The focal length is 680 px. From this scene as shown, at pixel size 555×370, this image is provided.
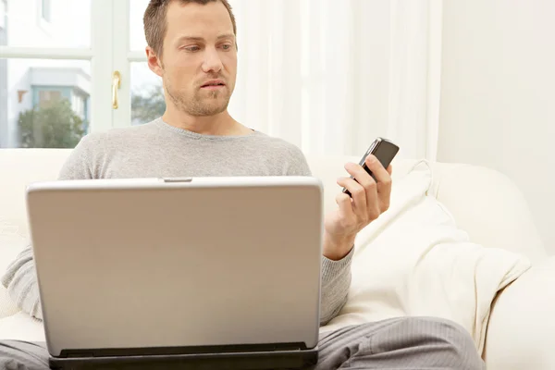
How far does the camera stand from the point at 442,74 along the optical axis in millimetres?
2484

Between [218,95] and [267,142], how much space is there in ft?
0.48

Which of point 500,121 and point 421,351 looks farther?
point 500,121

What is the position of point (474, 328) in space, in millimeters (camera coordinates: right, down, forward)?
(364, 266, 1265)

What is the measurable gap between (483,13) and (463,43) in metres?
0.12

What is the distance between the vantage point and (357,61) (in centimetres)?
244

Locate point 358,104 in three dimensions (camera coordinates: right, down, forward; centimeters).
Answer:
(29, -29, 244)

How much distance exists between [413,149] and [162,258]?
1725 mm

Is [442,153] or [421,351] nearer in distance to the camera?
[421,351]

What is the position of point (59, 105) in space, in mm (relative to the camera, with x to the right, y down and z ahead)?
(-855, -310, 2682)

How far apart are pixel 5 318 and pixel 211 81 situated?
2.14 feet

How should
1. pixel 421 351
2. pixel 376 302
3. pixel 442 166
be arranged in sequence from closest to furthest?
pixel 421 351
pixel 376 302
pixel 442 166

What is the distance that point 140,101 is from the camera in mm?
2664

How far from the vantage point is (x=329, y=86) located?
7.88 feet

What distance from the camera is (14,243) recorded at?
62.1 inches

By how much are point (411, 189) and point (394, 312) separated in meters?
0.39

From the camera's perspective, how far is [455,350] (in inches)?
34.9

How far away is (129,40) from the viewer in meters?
2.60

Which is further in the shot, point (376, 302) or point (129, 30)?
point (129, 30)

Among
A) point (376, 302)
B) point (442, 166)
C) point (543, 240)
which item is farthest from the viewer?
point (543, 240)

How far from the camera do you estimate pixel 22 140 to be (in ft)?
8.77

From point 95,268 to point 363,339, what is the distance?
0.38m

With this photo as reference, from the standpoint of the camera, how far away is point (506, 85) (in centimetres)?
239
